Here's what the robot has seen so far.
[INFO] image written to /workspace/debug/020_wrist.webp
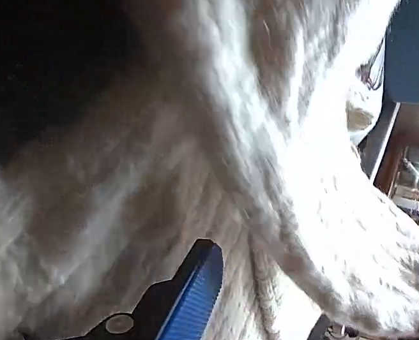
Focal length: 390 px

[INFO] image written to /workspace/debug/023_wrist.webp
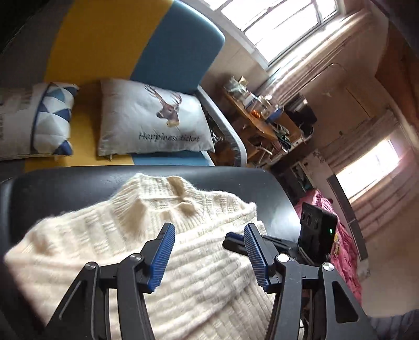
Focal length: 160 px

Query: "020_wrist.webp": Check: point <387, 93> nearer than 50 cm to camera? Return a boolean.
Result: False
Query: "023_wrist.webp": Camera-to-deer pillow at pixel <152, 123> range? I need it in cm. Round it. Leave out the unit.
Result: 49
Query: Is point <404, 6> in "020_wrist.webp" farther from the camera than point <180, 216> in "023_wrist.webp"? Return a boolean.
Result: True
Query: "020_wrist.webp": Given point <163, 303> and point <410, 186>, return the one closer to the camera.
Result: point <163, 303>
